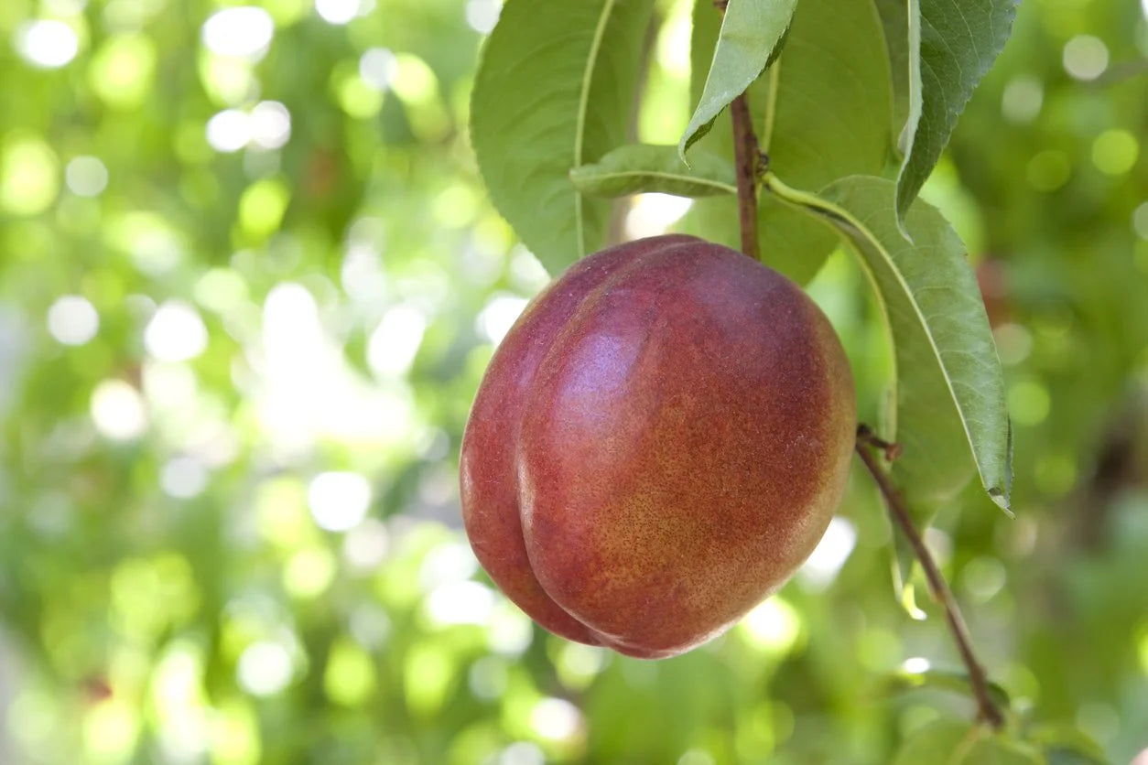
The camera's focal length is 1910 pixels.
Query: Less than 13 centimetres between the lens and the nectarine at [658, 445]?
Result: No.
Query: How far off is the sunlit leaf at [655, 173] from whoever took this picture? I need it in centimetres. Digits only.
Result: 33.9
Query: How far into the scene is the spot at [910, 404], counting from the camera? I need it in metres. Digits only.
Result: 0.364
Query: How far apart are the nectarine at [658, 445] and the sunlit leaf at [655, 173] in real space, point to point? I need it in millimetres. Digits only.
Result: 59
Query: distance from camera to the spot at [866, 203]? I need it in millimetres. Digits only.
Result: 328
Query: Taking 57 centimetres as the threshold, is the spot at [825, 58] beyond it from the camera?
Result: No.
